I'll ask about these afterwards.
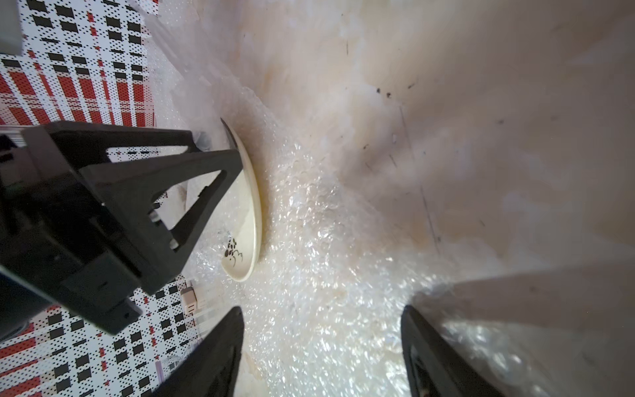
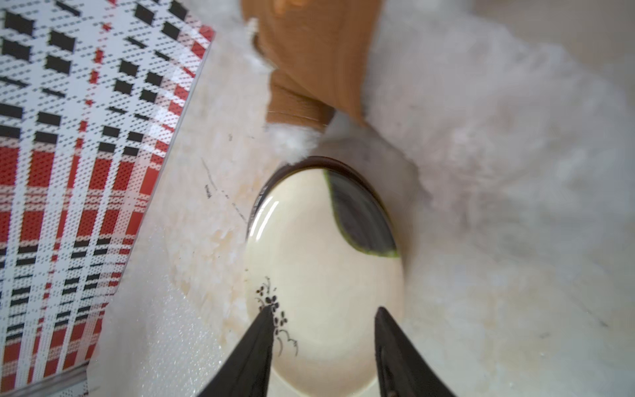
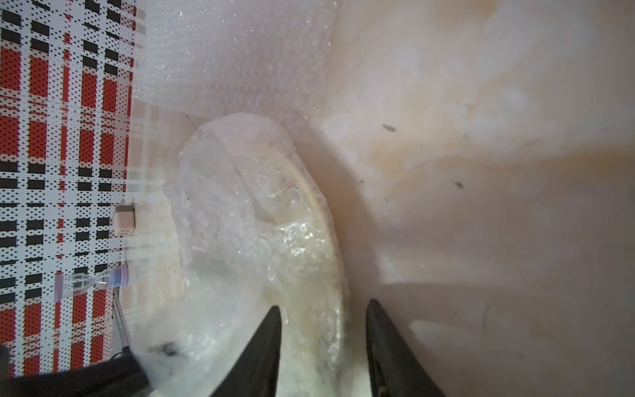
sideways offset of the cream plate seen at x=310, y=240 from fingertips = left by 0.005 metres
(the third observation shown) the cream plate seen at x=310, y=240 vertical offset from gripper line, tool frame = up by 0.021 metres
